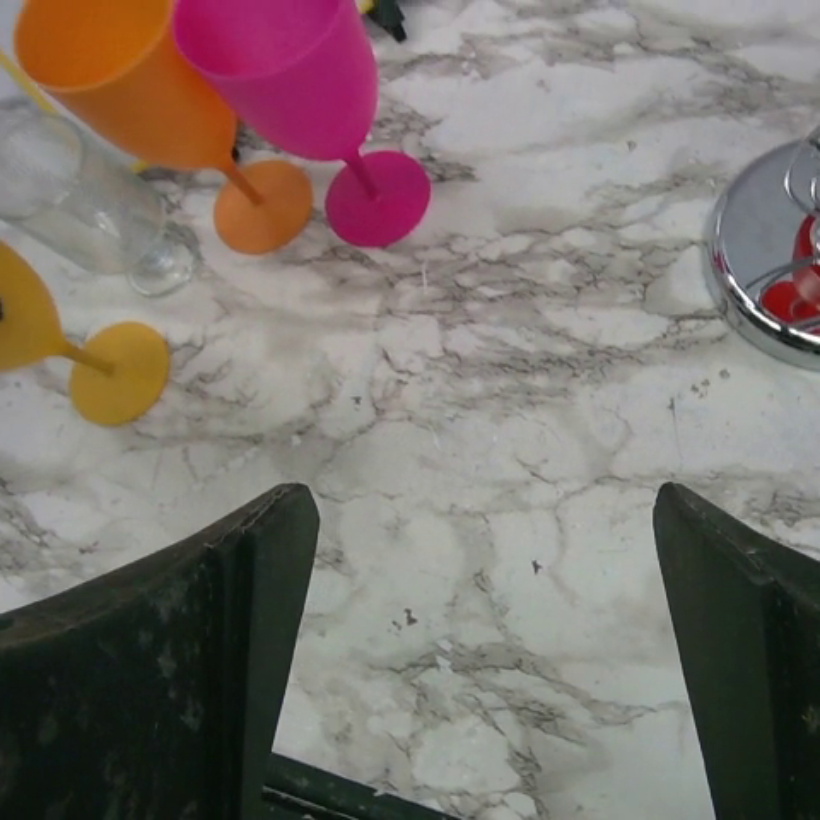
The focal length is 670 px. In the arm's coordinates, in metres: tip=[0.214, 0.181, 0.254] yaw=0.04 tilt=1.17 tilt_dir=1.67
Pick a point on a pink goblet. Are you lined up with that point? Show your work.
Pink goblet: pixel (291, 64)
Where the gripper would land if it went straight down: (570, 573)
Gap right in the picture ~ -0.099 m
Gap up in the picture ~ 0.210 m
Picture right, in the arm's axes = (cos(yaw), sin(yaw)) = (cos(0.04), sin(0.04)) = (0.999, 0.040)
Picture up, in the arm's axes = (-sin(yaw), cos(yaw)) = (-0.040, 0.999)
Move = gap right * picture right + gap up * picture up = -0.099 * (0.999, 0.040) + 0.210 * (-0.040, 0.999) = (-0.107, 0.206) m
Target = tip + move = (0.214, 0.181) + (-0.107, 0.206) = (0.107, 0.387) m
Distance to move = sqrt((-0.107)**2 + 0.206**2) = 0.232 m
Lined up (within 0.02 m)? 0.232 >= 0.02, so no
